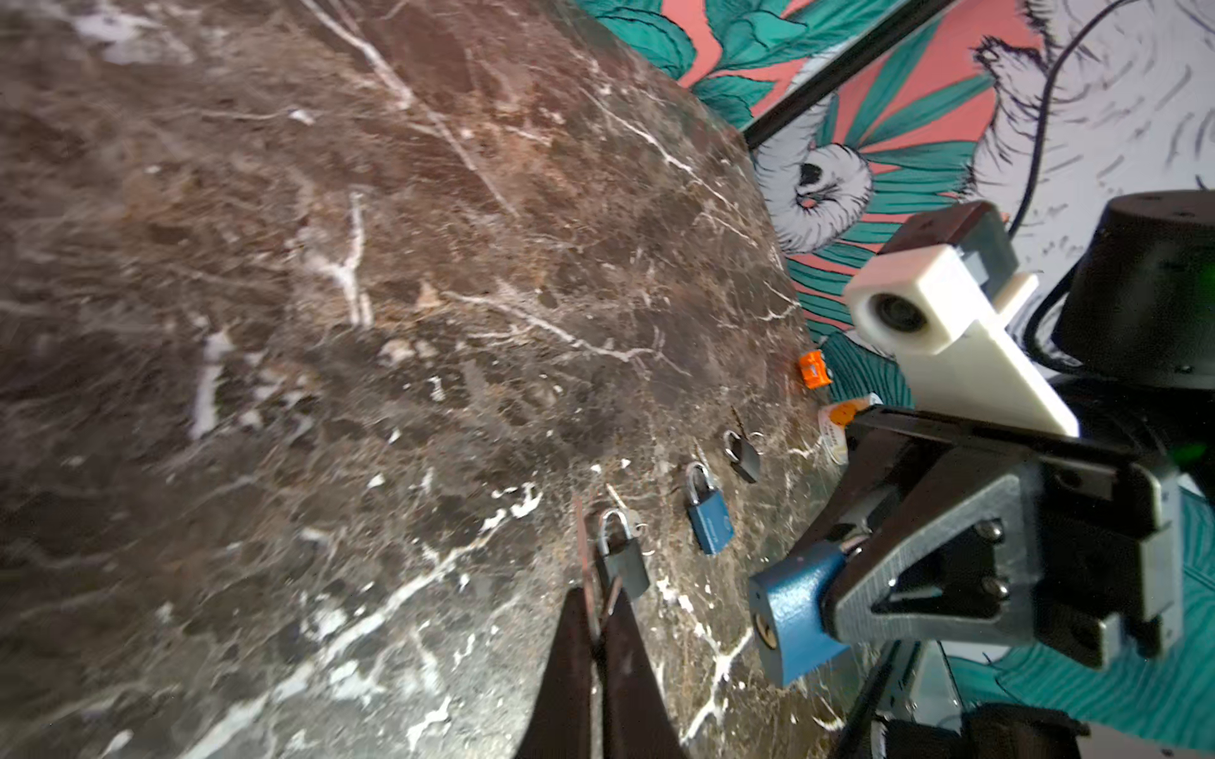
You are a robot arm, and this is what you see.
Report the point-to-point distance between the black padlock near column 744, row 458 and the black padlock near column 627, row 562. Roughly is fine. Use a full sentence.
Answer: From the black padlock near column 744, row 458 to the black padlock near column 627, row 562 it is 18 cm.
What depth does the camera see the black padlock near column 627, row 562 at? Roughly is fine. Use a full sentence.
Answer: The camera sees the black padlock near column 627, row 562 at a depth of 25 cm.
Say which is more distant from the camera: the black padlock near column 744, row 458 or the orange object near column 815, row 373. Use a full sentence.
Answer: Between the black padlock near column 744, row 458 and the orange object near column 815, row 373, the greater distance from the camera belongs to the orange object.
